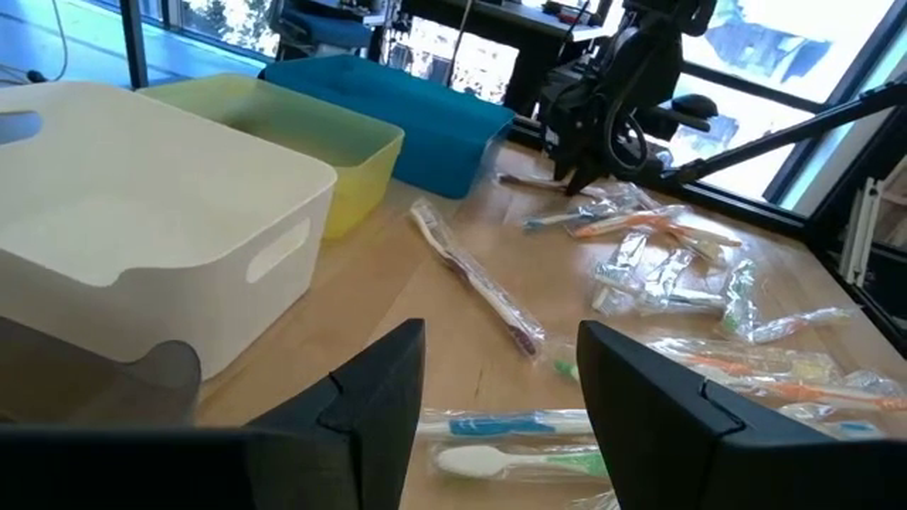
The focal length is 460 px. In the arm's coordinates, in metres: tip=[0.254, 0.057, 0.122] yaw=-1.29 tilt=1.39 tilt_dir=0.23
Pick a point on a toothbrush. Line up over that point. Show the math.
Toothbrush: pixel (479, 461)
Going straight down, the gripper lands: below the image
Error right in the image: about 0.034 m
Error up in the image: about 0.056 m
Image right, in the arm's axes = (cos(yaw), sin(yaw)) = (cos(-1.29), sin(-1.29)) = (0.277, -0.961)
Image up, in the arm's axes = (-sin(yaw), cos(yaw)) = (0.961, 0.277)
Move = error right * image right + error up * image up = 0.034 * (0.277, -0.961) + 0.056 * (0.961, 0.277) = (0.063, -0.017) m
Target = tip + move = (0.254, 0.057) + (0.063, -0.017) = (0.317, 0.040) m
Distance to move = sqrt(0.063^2 + (-0.017)^2) = 0.065 m
Already lined up (within 0.02 m)? 0.065 >= 0.02, so no
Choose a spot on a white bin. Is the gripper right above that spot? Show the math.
White bin: pixel (165, 210)
Going straight down, the gripper lands: below the image
Error right in the image: about -0.202 m
Error up in the image: about 0.223 m
Image right, in the arm's axes = (cos(yaw), sin(yaw)) = (cos(-1.29), sin(-1.29)) = (0.277, -0.961)
Image up, in the arm's axes = (-sin(yaw), cos(yaw)) = (0.961, 0.277)
Move = error right * image right + error up * image up = -0.202 * (0.277, -0.961) + 0.223 * (0.961, 0.277) = (0.158, 0.256) m
Target = tip + move = (0.254, 0.057) + (0.158, 0.256) = (0.412, 0.313) m
Distance to move = sqrt(0.158^2 + 0.256^2) = 0.301 m
Lined up (within 0.02 m)? 0.301 >= 0.02, so no
